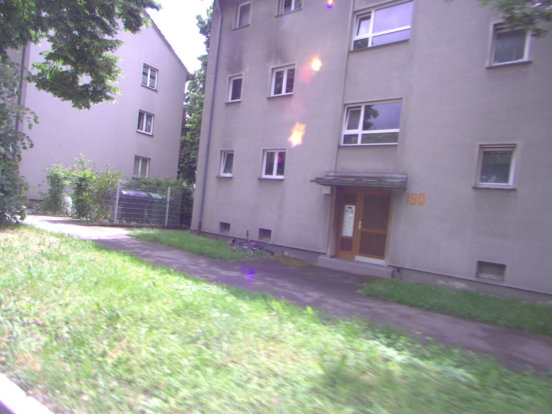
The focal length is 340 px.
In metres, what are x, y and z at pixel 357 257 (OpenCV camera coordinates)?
(2.45, 1.47, 10.42)

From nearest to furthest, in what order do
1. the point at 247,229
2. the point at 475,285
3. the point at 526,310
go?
the point at 526,310
the point at 475,285
the point at 247,229

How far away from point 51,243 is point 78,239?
146 centimetres

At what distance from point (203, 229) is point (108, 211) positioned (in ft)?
12.3

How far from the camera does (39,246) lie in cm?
668

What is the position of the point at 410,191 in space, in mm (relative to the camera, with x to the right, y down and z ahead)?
(3527, -388, 9163)

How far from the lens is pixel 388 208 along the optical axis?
32.8 ft

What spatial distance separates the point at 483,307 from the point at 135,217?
40.1 ft

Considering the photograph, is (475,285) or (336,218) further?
(336,218)

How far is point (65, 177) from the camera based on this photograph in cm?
1453

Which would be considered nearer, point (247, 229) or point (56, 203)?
point (247, 229)

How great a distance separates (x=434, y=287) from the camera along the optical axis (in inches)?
313

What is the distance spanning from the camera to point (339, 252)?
10711 mm

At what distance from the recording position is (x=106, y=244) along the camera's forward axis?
8.96 m

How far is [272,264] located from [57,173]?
35.9 ft

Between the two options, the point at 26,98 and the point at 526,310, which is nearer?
the point at 526,310

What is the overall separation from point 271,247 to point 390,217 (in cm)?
396

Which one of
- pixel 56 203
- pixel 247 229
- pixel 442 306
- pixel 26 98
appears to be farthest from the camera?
pixel 26 98

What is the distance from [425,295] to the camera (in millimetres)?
7119

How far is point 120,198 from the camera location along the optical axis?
1323 cm

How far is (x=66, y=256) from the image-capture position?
19.4ft

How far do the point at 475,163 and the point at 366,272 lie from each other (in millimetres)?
3718

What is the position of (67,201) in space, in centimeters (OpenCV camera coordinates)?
(-946, -23, 1503)
